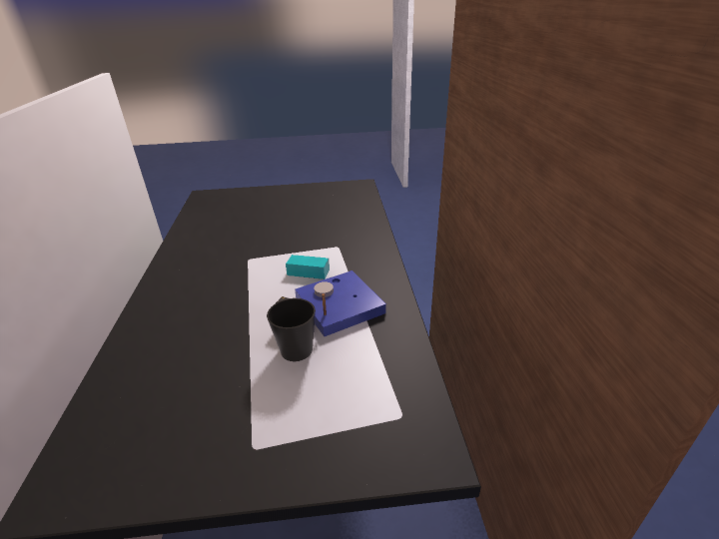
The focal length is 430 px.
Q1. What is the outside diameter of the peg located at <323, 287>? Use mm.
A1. 40 mm

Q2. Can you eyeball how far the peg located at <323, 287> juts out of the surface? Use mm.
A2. 11 mm

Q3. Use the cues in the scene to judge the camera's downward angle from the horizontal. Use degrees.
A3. 33 degrees

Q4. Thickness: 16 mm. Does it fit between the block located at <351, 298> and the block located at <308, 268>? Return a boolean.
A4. true

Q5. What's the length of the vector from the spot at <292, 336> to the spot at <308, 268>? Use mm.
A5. 279 mm

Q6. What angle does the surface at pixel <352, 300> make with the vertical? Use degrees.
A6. 89 degrees

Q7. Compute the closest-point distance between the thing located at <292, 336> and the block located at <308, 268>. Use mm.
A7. 196 mm

